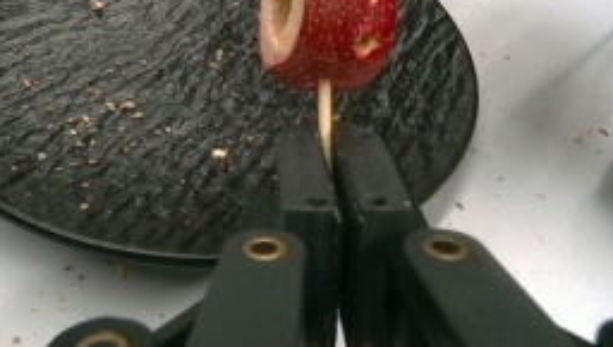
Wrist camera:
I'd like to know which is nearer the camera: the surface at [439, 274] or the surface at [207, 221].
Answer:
surface at [439, 274]
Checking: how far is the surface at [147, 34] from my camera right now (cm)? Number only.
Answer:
20.0
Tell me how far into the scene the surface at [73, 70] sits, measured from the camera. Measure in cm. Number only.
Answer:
17.8
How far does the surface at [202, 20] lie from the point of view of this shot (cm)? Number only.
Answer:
21.3
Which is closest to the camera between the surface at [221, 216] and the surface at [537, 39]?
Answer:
surface at [221, 216]
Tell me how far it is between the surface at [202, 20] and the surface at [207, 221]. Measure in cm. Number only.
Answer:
10.6
